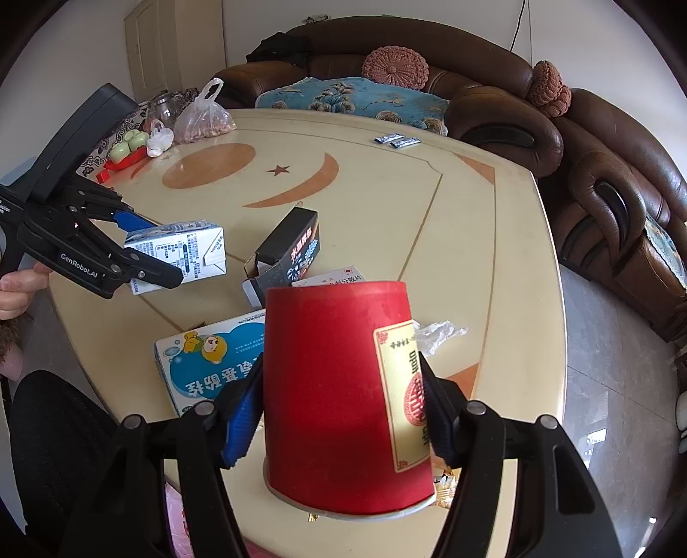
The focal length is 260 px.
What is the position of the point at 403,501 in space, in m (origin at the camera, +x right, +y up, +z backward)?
(0.022, -0.074, -0.068)

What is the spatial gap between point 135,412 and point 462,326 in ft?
1.027

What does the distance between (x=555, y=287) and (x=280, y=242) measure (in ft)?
1.101

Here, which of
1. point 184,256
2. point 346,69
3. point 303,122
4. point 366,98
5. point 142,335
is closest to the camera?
point 184,256

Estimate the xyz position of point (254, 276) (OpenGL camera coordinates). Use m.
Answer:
(-0.070, 0.011, -0.210)

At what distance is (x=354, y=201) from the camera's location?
338mm

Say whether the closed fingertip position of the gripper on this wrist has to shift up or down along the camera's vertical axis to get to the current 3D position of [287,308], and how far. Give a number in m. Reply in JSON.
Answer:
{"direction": "up", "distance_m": 0.030}

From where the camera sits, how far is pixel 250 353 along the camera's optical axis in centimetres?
17.1

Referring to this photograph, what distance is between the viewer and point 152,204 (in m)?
0.351

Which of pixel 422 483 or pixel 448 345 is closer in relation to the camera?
pixel 422 483

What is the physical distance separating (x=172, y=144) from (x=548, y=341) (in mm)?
885

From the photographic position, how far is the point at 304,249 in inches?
9.30

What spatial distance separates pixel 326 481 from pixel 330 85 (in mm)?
1418

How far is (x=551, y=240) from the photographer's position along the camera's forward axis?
12.48 inches

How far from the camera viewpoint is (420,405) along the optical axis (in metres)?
0.082

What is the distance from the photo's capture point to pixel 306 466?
75 mm

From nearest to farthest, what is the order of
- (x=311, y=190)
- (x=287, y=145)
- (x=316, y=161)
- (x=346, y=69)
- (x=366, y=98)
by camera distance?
1. (x=311, y=190)
2. (x=316, y=161)
3. (x=287, y=145)
4. (x=366, y=98)
5. (x=346, y=69)

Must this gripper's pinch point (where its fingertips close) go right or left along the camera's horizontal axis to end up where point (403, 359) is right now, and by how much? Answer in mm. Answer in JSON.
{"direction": "right", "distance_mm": 19}

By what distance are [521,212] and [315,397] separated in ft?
1.488

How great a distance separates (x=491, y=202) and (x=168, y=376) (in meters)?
0.466

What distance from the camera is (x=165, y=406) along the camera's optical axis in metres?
0.172

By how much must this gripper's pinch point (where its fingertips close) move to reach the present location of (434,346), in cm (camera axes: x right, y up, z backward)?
(7.5, -0.9, -7.2)

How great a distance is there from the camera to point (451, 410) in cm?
7.4

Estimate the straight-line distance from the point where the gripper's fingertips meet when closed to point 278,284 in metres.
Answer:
0.109

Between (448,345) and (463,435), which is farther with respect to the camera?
(448,345)

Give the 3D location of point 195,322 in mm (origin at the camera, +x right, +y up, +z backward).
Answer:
(-137, -30, -223)

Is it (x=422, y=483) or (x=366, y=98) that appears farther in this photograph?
(x=366, y=98)
